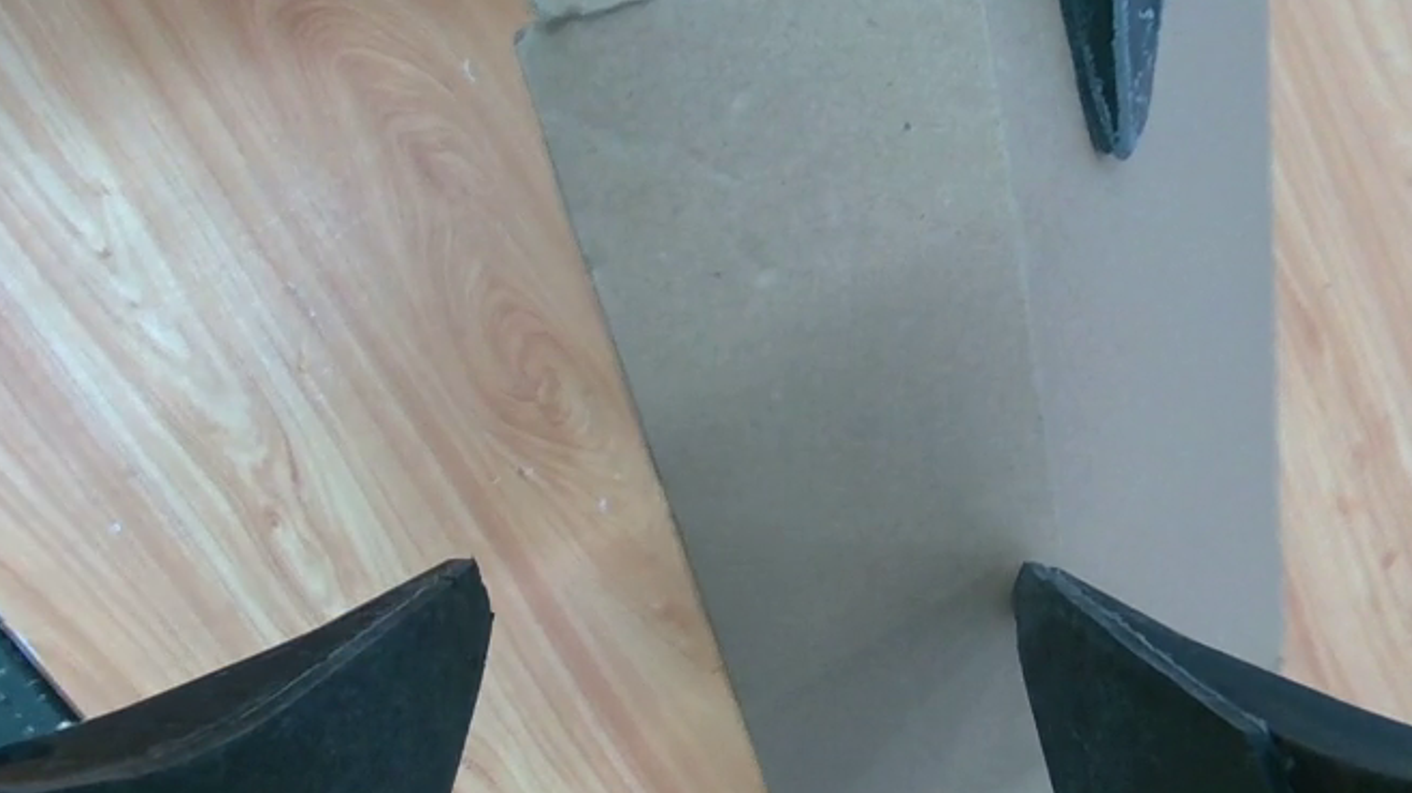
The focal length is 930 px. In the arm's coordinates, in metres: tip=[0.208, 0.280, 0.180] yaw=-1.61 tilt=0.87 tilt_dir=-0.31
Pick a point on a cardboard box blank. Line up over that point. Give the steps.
Cardboard box blank: pixel (940, 308)
Going straight down, the gripper lands at: (719, 579)
Error right in the image ~ 0.027 m
Error up in the image ~ 0.042 m
Image right, in the arm's axes = (cos(yaw), sin(yaw)) = (cos(-1.61), sin(-1.61)) = (-0.039, -0.999)
Image up, in the arm's axes = (-sin(yaw), cos(yaw)) = (0.999, -0.039)
Move = error right * image right + error up * image up = 0.027 * (-0.039, -0.999) + 0.042 * (0.999, -0.039) = (0.041, -0.029) m
New position = tip + move = (0.208, 0.280) + (0.041, -0.029) = (0.249, 0.251) m
Distance to move = sqrt(0.041**2 + (-0.029)**2) = 0.050 m
Lined up before the move (within 0.02 m)? 0.050 >= 0.02, so no
